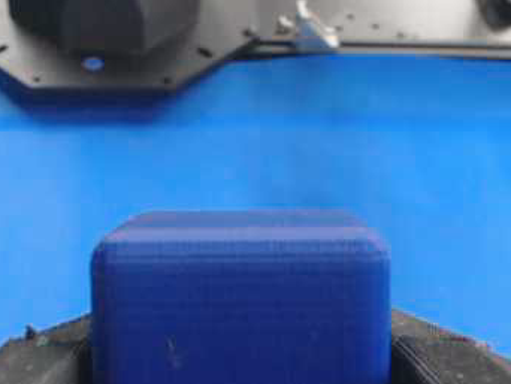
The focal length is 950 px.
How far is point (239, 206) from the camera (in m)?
0.545
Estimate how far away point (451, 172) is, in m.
0.576
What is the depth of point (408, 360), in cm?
13.1
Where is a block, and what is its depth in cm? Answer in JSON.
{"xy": [242, 321], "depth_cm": 13.3}
